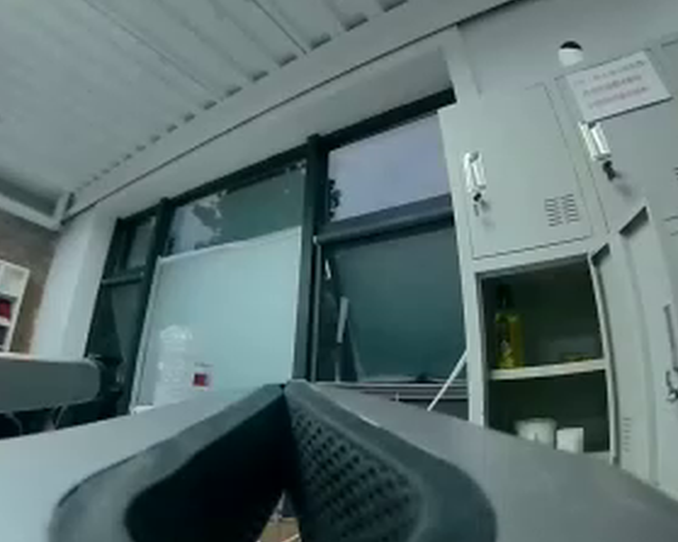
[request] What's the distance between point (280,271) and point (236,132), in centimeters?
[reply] 100.2 centimeters
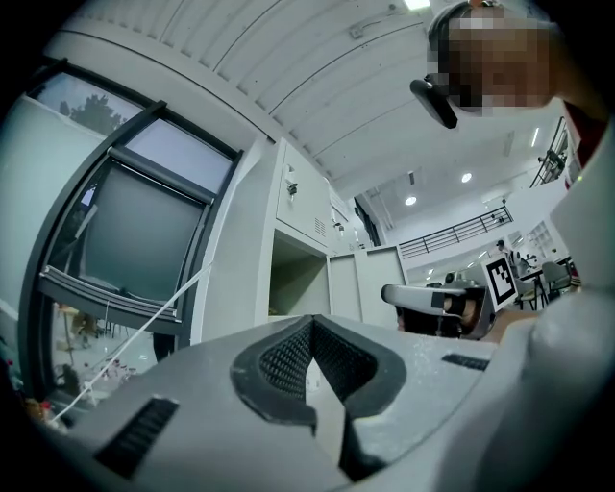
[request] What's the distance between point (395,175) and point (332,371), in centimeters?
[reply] 214.3 centimeters
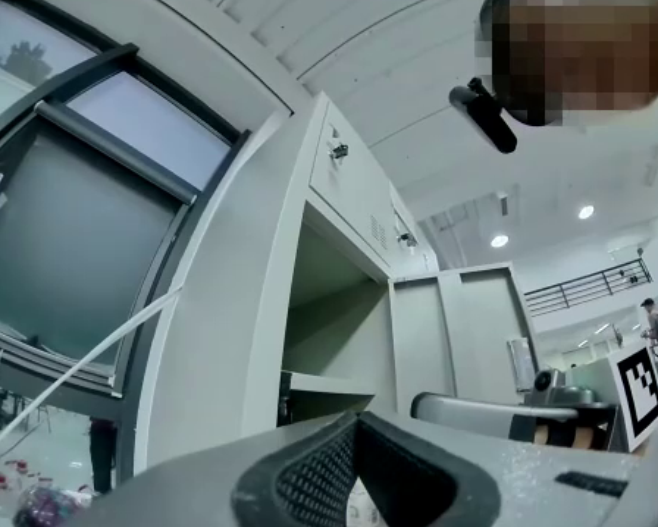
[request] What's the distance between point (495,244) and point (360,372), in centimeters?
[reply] 633.5 centimeters
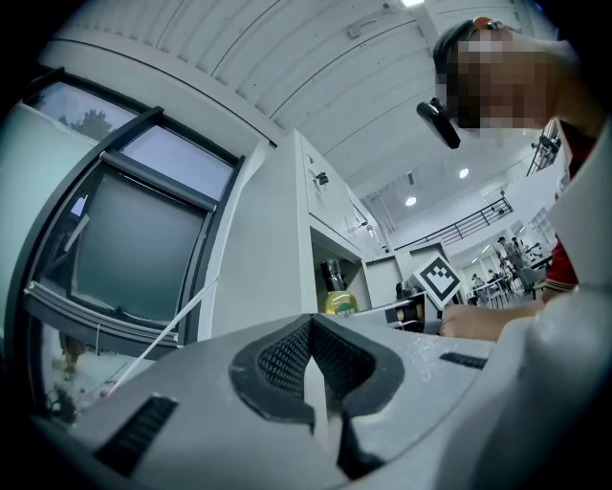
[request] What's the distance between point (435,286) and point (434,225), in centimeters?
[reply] 727.2 centimeters
